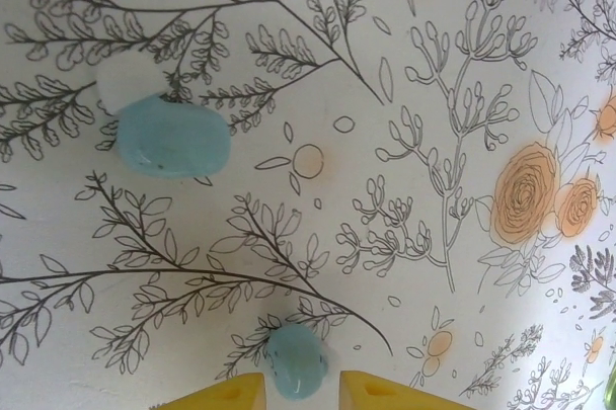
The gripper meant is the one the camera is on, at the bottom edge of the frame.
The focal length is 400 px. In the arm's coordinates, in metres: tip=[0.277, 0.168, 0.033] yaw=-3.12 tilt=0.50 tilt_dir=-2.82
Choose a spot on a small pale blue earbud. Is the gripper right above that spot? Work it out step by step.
Small pale blue earbud: at (296, 359)
Where the gripper would land: (267, 348)
Error right in the picture ≈ 0.007 m
Error up in the picture ≈ -0.003 m
Picture right, in the arm's axes = (cos(yaw), sin(yaw)) = (cos(-3.12), sin(-3.12)) = (-1.000, -0.022)
Picture up, in the arm's axes = (-sin(yaw), cos(yaw)) = (0.022, -1.000)
Move = error right × picture right + error up × picture up = 0.007 × (-1.000, -0.022) + (-0.003) × (0.022, -1.000) = (-0.007, 0.003) m
New position = tip + move = (0.277, 0.168) + (-0.007, 0.003) = (0.270, 0.171) m
Length of the move = √((-0.007)² + 0.003²) = 0.008 m
Lined up (within 0.02 m)? 0.008 < 0.02, so yes
